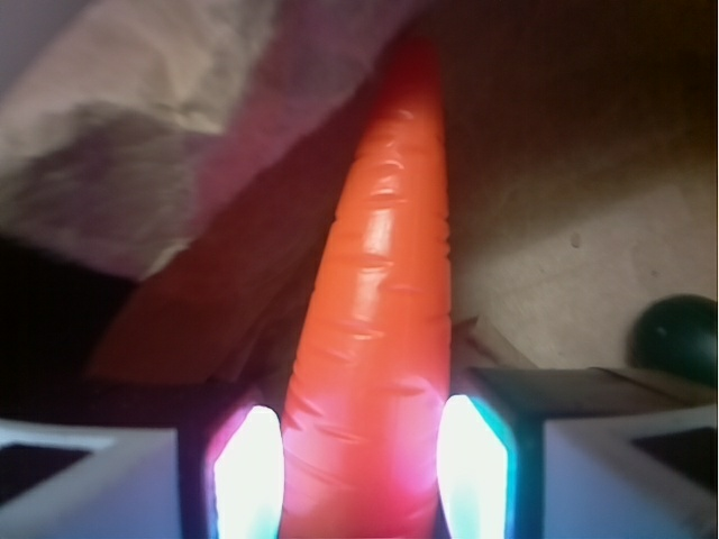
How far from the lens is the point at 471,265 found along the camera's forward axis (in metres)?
0.11

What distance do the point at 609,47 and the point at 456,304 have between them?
7.7 centimetres

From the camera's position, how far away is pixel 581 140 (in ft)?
0.32

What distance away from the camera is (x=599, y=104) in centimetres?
9.2

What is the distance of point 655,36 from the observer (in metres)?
0.08

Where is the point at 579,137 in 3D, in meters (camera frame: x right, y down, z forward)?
(0.064, -0.037, 0.096)

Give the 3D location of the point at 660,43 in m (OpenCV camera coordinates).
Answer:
(0.080, -0.059, 0.082)

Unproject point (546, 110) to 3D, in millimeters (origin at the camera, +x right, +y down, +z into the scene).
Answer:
(54, -43, 94)

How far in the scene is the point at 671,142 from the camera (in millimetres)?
90

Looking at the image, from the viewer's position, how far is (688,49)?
0.264 feet

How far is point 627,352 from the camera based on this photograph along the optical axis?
89 millimetres

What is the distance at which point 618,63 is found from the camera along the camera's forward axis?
8.6cm

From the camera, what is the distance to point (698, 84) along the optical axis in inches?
3.29
